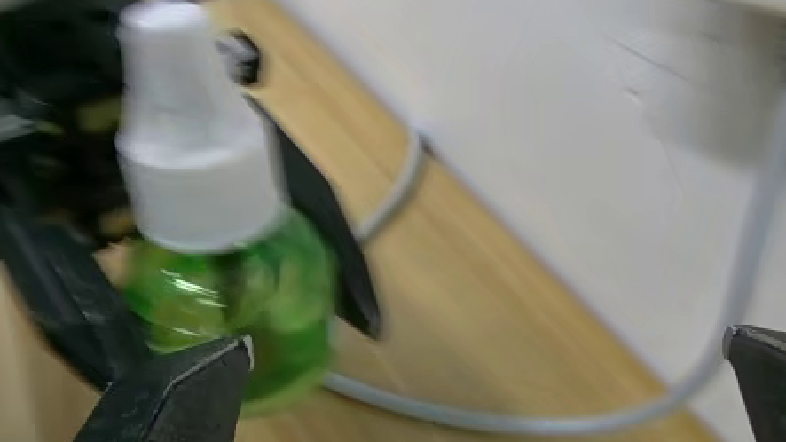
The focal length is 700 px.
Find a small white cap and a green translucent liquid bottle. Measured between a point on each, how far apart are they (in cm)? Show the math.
Small white cap: at (197, 153), depth ≈ 12.8 cm
Green translucent liquid bottle: at (268, 290), depth ≈ 14.3 cm
Offset in the image plane ≈ 2.7 cm
Depth offset = 14.3 - 12.8 = 1.5 cm
Distance = √(offset in the image plane² + depth offset²) = √(2.7² + 1.5²) = 3.1 cm
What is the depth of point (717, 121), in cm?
24.4
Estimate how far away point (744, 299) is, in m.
0.26
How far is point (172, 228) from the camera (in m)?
0.13
